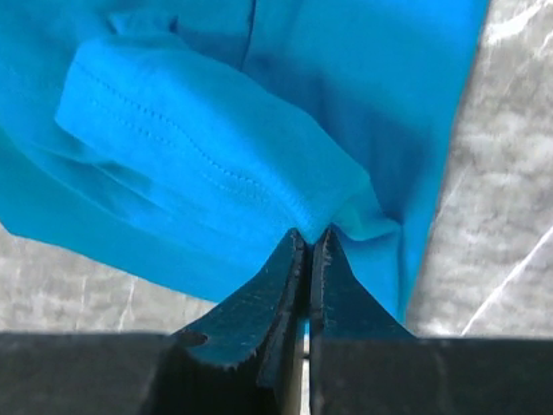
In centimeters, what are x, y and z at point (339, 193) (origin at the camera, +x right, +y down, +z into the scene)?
(1.7, -0.4, 14.4)

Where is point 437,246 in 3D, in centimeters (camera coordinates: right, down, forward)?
(7.1, 1.7, 22.9)

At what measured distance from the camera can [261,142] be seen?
13.8cm

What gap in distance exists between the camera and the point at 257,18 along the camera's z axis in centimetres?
22.2

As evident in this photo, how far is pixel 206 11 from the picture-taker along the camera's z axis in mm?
233

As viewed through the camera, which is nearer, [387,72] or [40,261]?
[387,72]

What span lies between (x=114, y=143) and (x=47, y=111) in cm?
3.2

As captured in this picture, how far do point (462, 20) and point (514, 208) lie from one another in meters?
0.080

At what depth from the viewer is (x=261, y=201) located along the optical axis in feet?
0.472

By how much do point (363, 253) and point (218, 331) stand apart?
5.52 inches

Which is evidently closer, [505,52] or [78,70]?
[78,70]

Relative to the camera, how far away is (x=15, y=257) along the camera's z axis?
1.111 feet

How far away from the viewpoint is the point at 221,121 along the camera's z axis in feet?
0.456

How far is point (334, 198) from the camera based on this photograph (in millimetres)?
142

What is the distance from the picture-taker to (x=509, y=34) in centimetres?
19.4

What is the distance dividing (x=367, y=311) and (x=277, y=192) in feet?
0.183

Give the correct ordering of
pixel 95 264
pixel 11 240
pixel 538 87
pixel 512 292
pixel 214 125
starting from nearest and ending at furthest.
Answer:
pixel 214 125 < pixel 538 87 < pixel 512 292 < pixel 95 264 < pixel 11 240

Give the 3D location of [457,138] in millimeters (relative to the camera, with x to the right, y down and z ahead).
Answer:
(76, -29, 213)

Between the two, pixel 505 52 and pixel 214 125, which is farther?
pixel 505 52

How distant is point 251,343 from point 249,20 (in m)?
0.183

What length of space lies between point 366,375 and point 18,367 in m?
0.022

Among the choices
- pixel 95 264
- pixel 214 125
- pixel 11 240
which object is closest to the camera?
pixel 214 125

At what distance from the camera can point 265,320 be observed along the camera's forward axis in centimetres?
8.5
